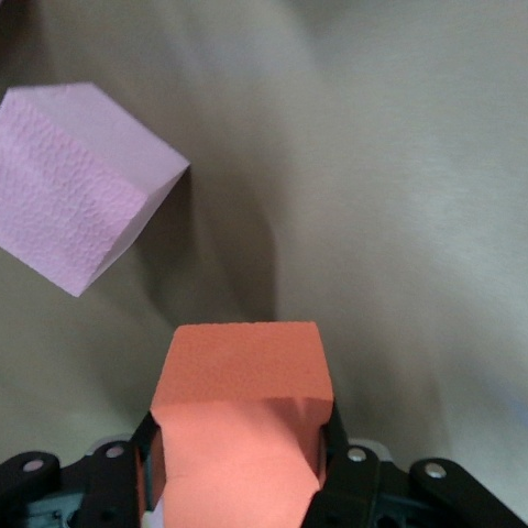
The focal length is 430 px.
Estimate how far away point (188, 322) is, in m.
0.254
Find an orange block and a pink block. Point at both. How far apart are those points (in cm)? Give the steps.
Orange block: at (242, 363), depth ≈ 14.4 cm
Pink block: at (67, 187), depth ≈ 15.9 cm
Difference across the image ≈ 9.2 cm
Depth difference = 15.9 − 14.4 = 1.5 cm
Straight-line distance = √(difference across the image² + depth difference²) = √(9.2² + 1.5²) = 9.3 cm
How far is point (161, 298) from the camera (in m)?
0.248
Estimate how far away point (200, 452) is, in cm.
12.9
